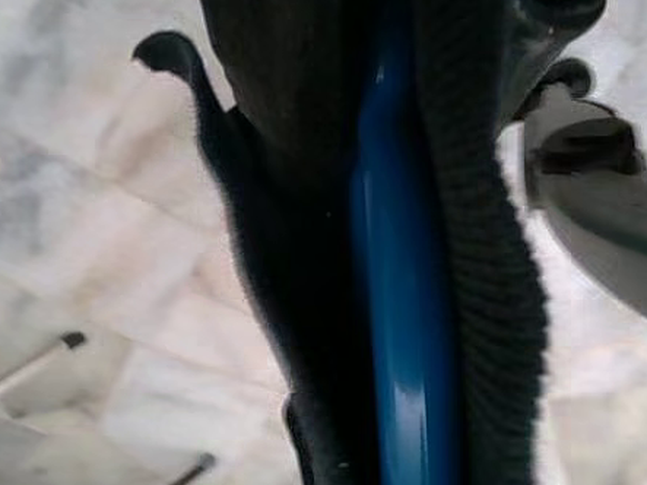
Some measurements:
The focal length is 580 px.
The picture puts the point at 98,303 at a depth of 97.7 cm.
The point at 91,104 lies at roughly 82.4 cm from the camera.
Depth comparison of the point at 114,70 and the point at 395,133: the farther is the point at 114,70.
